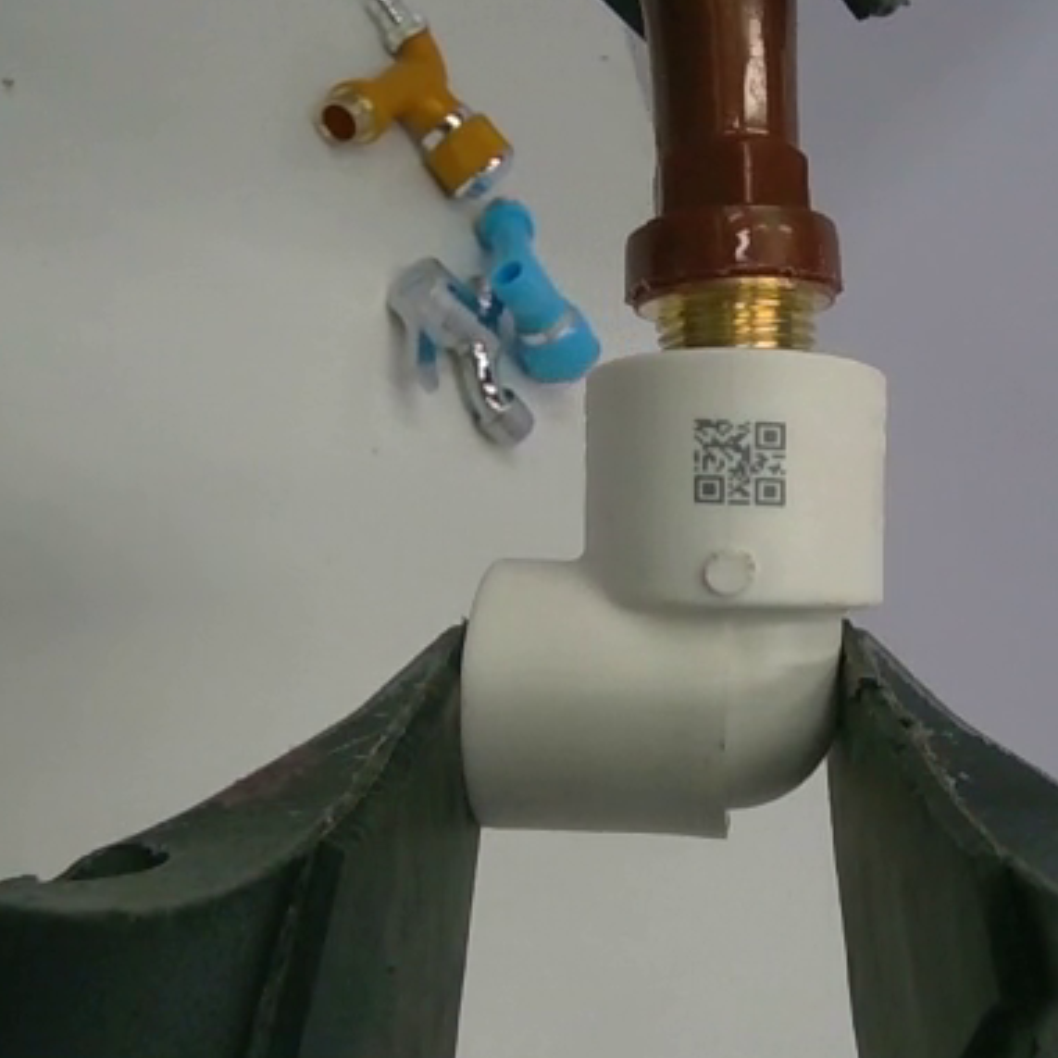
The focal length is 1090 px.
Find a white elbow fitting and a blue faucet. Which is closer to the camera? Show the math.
White elbow fitting: at (651, 673), depth ≈ 12.1 cm
Blue faucet: at (553, 334), depth ≈ 52.7 cm
Depths: 12.1 < 52.7
Closer to the camera: white elbow fitting
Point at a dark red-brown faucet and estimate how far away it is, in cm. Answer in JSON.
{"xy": [731, 265], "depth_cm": 12.5}
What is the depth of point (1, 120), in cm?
34.8
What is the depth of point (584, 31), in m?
0.759
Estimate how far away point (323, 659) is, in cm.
38.7
